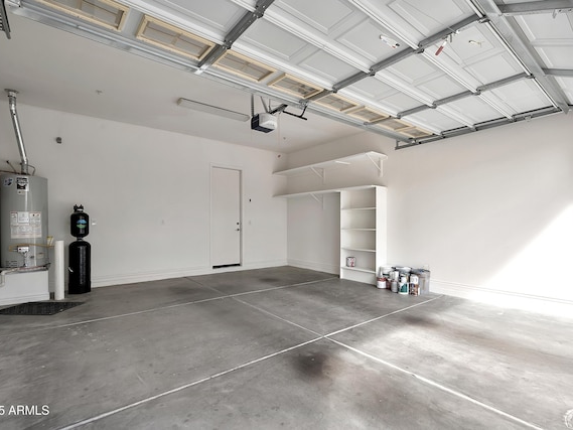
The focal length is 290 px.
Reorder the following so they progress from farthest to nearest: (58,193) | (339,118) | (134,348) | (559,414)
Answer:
(58,193) → (339,118) → (134,348) → (559,414)

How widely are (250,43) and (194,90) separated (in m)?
2.03

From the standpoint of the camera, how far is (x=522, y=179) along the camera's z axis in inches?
165

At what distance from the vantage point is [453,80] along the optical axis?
3.16m

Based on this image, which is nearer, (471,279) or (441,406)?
(441,406)

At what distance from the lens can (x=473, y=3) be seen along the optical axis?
1994 mm

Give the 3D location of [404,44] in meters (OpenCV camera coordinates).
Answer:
(1.06, -1.53, 2.58)

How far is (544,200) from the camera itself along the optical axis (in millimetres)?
3988

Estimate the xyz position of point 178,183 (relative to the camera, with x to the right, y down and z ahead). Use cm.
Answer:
(-244, -71, 676)

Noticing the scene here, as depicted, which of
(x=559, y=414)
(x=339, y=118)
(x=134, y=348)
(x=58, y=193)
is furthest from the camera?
(x=58, y=193)

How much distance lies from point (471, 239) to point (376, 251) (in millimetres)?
1693

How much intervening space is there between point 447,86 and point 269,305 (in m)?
3.78

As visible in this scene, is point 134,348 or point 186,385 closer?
point 186,385

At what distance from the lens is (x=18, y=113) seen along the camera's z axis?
5171mm

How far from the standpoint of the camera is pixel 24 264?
4.73 m

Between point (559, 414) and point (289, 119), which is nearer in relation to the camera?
point (559, 414)

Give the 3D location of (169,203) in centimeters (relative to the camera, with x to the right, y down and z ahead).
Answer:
(-259, -25, 664)

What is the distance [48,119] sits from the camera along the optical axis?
5403 millimetres

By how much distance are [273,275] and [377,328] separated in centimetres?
372

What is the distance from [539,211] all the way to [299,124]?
4205 millimetres

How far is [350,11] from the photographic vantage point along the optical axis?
2.23 meters

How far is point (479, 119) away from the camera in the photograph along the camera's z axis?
436 centimetres

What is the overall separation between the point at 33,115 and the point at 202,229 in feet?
12.0
